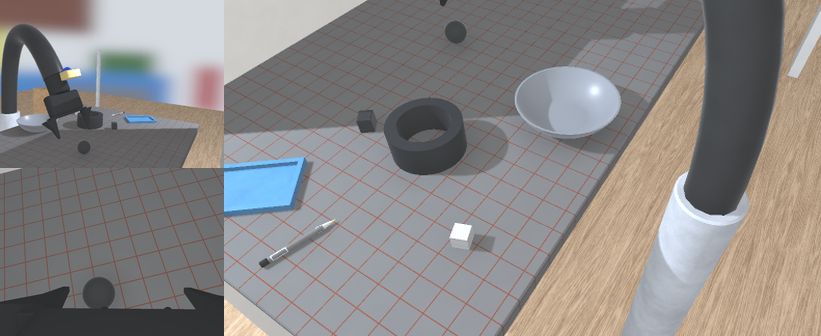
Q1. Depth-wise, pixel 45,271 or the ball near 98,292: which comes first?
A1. The ball near 98,292.

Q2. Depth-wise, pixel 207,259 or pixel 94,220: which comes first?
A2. Pixel 207,259.

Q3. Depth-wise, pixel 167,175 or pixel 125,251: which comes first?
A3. Pixel 125,251.

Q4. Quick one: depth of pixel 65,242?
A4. Roughly 25.8 cm.

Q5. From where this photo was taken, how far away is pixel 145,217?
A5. Roughly 26.0 cm.

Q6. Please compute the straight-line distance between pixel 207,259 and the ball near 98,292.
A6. Roughly 16.0 cm.

